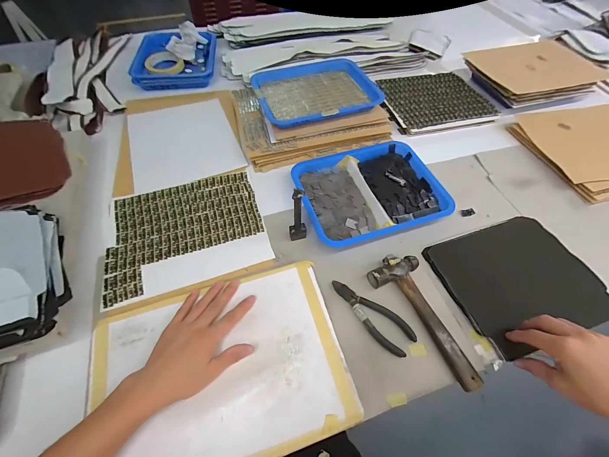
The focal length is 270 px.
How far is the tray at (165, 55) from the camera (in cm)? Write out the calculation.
Edges: (130, 64), (214, 64)
Real span ~ 25.4 cm
Span in pixels = 214 - 130 = 84 px
Depth = focal length * real span / span in pixels = 270 * 25.4 / 84 = 81.6 cm
